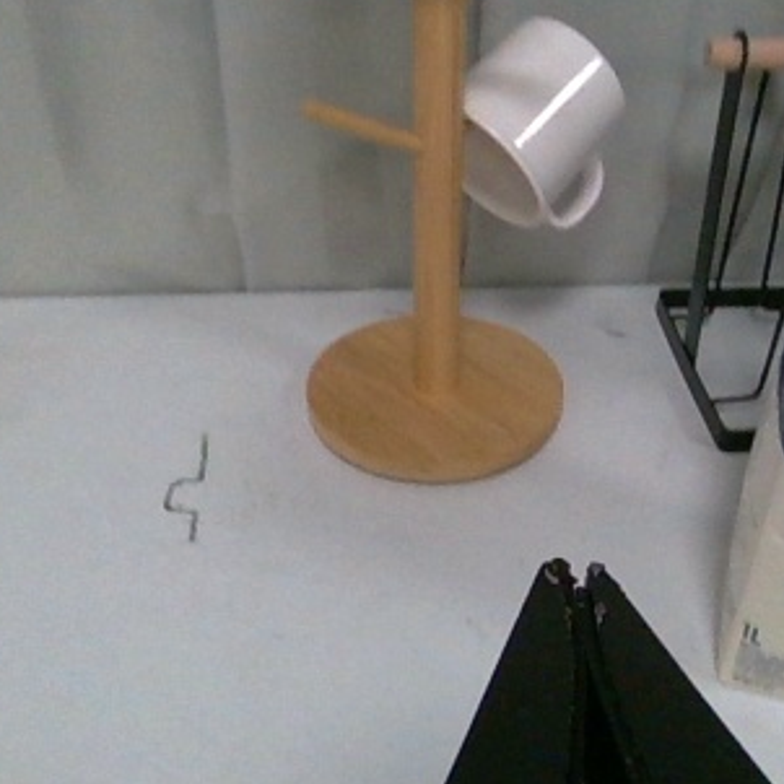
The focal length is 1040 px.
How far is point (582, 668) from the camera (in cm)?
8.2
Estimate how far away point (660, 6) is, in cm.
49.4
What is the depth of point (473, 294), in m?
0.60
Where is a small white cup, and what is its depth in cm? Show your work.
Pixel: (543, 97)
Endpoints: (543, 19), (543, 224)
Apparent size = 224 - 19 = 205 px
Physical size ≈ 9.0 cm
Distance = focal length · physical size / apparent size = 1040 · 9.0 / 205 = 45.7 cm
